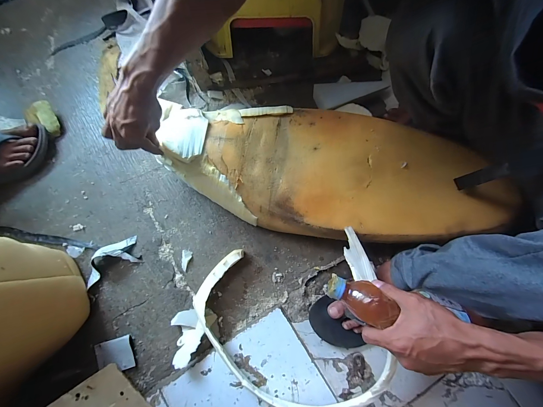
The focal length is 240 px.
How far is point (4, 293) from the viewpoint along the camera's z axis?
36.3 centimetres

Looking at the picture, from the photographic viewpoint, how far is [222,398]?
19.18 inches

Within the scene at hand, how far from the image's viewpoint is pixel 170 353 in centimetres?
52.2

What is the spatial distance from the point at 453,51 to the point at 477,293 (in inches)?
11.84

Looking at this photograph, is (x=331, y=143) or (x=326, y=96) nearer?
(x=331, y=143)

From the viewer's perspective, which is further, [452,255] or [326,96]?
[326,96]

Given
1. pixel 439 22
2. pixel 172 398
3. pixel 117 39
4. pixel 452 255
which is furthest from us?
pixel 117 39

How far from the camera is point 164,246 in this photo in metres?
0.568

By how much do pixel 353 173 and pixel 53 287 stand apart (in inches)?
24.59

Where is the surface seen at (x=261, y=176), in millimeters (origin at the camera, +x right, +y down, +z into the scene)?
(-21, -59, 510)

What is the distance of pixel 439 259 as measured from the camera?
368mm

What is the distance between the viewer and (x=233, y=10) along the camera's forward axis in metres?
0.322

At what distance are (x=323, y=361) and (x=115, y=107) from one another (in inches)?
24.09

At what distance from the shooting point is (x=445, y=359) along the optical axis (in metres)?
0.279

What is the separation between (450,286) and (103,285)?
2.225 ft

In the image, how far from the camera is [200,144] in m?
0.493

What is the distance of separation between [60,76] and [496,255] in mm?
1032

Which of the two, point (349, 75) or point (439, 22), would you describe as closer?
point (439, 22)

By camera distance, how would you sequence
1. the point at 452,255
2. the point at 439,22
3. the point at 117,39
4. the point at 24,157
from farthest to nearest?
the point at 117,39, the point at 24,157, the point at 452,255, the point at 439,22

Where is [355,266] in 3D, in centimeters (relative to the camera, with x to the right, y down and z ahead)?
(15.5, 11.6, 44.2)

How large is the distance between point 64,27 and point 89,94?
0.257m

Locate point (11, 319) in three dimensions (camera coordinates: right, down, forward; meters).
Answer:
(-0.406, 0.181, 0.374)

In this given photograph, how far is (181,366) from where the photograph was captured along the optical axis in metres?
0.478
